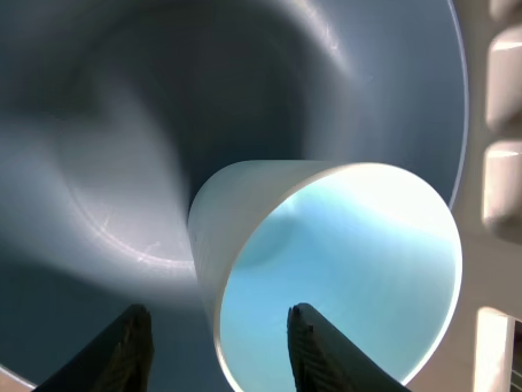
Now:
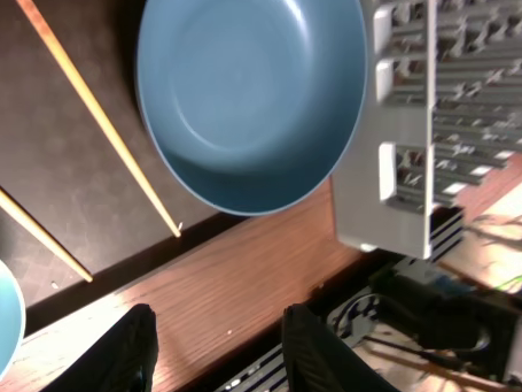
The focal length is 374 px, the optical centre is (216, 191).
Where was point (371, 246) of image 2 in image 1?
out of view
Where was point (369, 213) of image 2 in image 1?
out of view
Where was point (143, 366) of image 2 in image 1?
on the gripper
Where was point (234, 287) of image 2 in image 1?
out of view
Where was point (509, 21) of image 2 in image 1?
out of view
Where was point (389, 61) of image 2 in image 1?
[519, 149]
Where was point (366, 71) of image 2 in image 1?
[461, 163]
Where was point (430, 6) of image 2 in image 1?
out of view
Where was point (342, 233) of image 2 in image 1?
out of view
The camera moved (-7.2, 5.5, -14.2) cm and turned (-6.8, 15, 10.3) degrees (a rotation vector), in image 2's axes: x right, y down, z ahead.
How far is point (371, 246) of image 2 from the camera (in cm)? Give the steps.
Match in image 1: out of view, so can't triangulate
Depth ≈ 39.4 cm
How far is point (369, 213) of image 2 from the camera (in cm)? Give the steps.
Match in image 1: out of view, so can't triangulate
Depth ≈ 36.9 cm
